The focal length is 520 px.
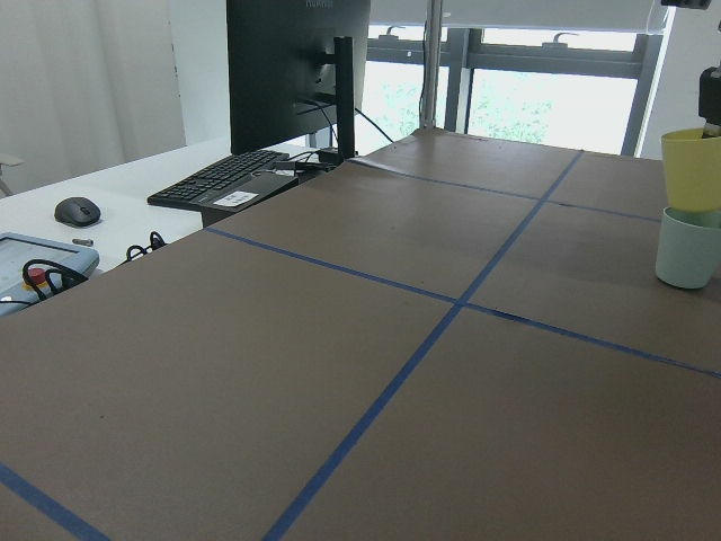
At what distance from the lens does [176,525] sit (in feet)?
1.117

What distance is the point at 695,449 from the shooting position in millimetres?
405

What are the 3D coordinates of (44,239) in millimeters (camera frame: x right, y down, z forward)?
(-470, -49, 777)

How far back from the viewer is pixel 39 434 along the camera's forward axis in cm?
40.8

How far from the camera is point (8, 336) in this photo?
0.523m

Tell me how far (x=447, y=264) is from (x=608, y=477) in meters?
0.346

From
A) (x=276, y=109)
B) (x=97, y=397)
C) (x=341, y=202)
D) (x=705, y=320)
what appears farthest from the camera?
(x=276, y=109)

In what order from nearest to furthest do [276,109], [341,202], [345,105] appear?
[341,202] < [276,109] < [345,105]

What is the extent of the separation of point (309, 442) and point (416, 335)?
0.578 feet

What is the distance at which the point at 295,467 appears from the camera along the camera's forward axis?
385mm

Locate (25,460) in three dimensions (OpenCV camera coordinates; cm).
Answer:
(-24.8, 13.9, 38.5)

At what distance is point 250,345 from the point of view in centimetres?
51.7

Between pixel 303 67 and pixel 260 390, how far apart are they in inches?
29.89

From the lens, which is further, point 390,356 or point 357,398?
point 390,356

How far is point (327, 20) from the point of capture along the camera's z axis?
1.050 meters

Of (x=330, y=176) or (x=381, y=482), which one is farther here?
(x=330, y=176)

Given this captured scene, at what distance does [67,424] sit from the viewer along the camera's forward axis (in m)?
0.419

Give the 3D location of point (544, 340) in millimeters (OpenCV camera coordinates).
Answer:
(187, 70, 532)

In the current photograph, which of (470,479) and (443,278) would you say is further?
(443,278)

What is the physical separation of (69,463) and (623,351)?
0.502 m

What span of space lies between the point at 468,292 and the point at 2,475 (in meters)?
0.470

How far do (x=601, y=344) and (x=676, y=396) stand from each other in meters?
0.088

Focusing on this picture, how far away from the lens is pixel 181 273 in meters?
0.646
